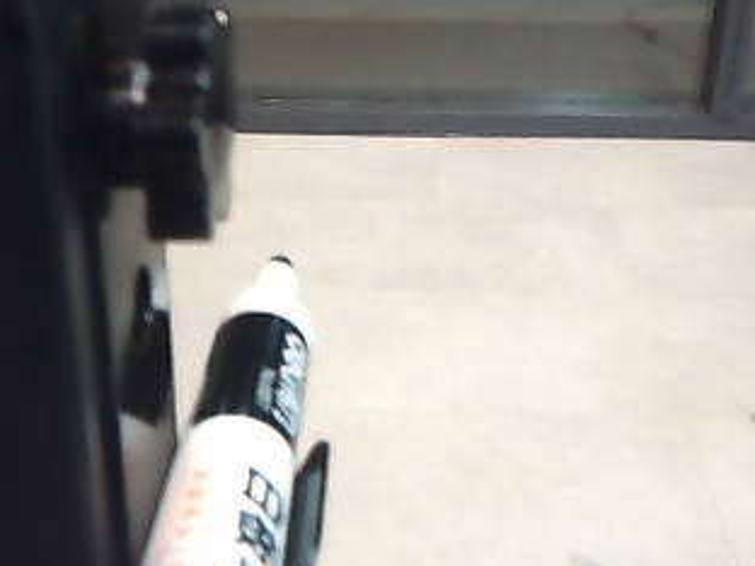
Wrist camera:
A puck slides from the black knob horizontally toward the right border of the image. Will it go over the image's central vertical line?
1. yes 2. no
1
To tow the black knob toward the nearer side edge of the picture, do you pull it right?
1. no 2. yes
1
